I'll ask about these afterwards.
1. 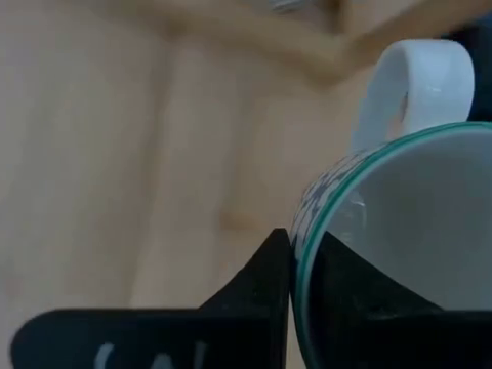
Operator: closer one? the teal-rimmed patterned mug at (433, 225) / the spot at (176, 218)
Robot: the teal-rimmed patterned mug at (433, 225)
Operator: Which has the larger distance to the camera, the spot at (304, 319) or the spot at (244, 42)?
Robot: the spot at (244, 42)
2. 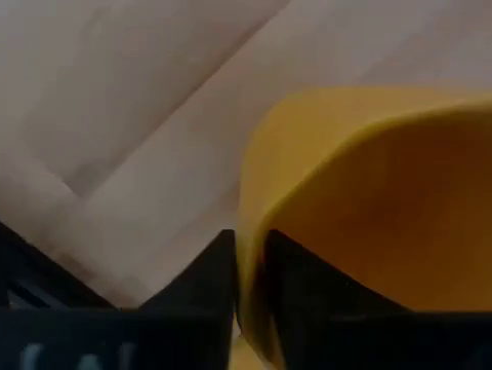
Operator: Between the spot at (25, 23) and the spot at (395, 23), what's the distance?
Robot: approximately 165 millimetres
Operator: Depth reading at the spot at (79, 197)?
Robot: approximately 174 millimetres
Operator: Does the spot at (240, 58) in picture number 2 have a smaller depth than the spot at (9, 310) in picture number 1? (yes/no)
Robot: yes
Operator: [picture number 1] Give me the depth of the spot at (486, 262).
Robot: approximately 113 millimetres
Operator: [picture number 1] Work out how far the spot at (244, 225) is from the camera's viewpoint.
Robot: approximately 243 millimetres
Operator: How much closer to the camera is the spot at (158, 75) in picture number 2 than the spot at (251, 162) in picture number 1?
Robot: 89 millimetres
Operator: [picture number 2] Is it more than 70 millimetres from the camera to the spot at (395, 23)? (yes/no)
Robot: yes
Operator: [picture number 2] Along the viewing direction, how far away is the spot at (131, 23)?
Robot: approximately 143 millimetres
